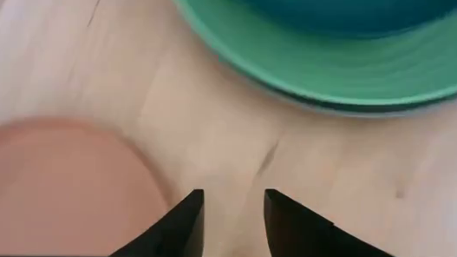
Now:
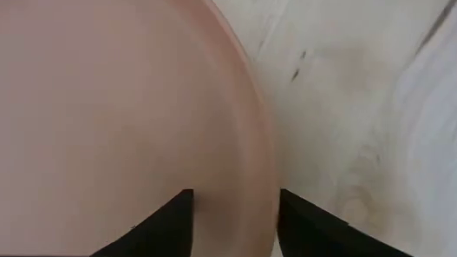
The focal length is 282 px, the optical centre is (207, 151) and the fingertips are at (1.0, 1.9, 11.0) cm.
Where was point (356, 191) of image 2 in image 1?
[233, 254]
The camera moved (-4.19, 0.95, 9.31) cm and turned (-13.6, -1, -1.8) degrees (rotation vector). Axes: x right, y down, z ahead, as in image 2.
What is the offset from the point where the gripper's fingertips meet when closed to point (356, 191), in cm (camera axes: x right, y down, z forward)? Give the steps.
In image 1: (233, 254)
Lens distortion: small
Corrected for the turn = (233, 254) rotated by (13.6, 1, 1.8) degrees = (234, 184)
Parallax in x = 234 - 356 = -122 px
Pixels from centre = 234 - 207 = 27 px
Depth = (focal length · move right - pixels from centre · move ahead) / parallax = (282 · (-4.19) - 27 · 9.31) / (-122) = (-1181.58 - 251.37) / (-122) = -1432.95 / (-122) = 11.7 cm
Right of the camera = (x - centre x) · depth / focal length = (356 - 207) · 11.7 / 282 = 6.2 cm
Down from the camera = (y - centre y) · depth / focal length = (191 - 151) · 11.7 / 282 = 1.7 cm
From the fingertips = (right, down, depth) - fingertips = (6.2, 1.7, 11.7) - (1.0, 1.9, 11.0) = (5.2, -0.2, 0.7) cm
Would the fingertips close on that exact spot? no
